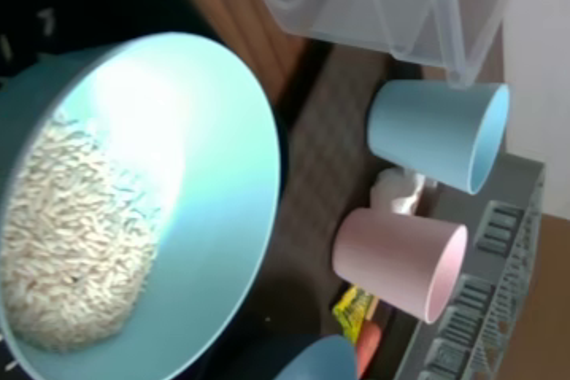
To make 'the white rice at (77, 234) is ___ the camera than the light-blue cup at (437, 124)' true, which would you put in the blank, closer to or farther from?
Closer to
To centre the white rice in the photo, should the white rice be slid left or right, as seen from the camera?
Right
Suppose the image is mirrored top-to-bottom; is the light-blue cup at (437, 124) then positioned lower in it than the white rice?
Yes
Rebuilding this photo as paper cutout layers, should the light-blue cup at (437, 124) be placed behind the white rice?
Yes
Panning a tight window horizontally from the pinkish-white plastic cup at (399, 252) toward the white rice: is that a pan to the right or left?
Left
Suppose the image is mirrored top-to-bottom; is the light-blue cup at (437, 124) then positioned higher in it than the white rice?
No
